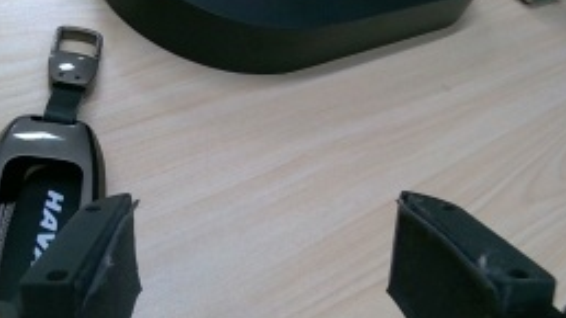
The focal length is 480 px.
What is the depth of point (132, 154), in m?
0.196
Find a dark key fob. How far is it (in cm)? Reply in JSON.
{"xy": [42, 180], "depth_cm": 15.9}
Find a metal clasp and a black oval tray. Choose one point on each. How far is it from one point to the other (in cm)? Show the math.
Metal clasp: pixel (75, 53), depth ≈ 21.0 cm
Black oval tray: pixel (259, 3), depth ≈ 28.1 cm
Gap across the image ≈ 10.1 cm
Depth gap = 28.1 - 21.0 = 7.1 cm
Total distance = sqrt(gap across the image^2 + depth gap^2) = sqrt(10.1^2 + 7.1^2) = 12.3 cm
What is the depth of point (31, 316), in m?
0.068
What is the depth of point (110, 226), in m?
0.087
